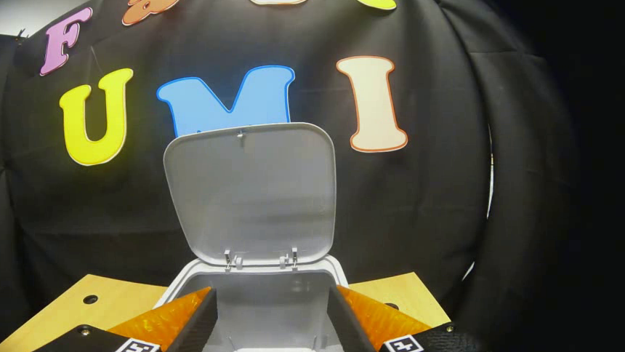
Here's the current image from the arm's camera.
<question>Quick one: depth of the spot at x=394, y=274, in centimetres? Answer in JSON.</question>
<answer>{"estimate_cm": 66.1}</answer>
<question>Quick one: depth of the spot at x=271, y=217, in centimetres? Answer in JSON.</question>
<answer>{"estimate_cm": 26.5}</answer>
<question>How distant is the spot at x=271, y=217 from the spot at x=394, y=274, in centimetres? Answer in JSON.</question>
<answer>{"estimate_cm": 59.1}</answer>
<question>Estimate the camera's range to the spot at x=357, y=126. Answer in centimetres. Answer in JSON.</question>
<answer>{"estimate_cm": 56.2}</answer>
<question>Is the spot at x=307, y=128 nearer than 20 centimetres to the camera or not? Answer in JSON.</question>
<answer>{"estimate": false}</answer>
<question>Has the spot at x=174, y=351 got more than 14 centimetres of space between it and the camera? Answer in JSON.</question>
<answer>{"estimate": false}</answer>
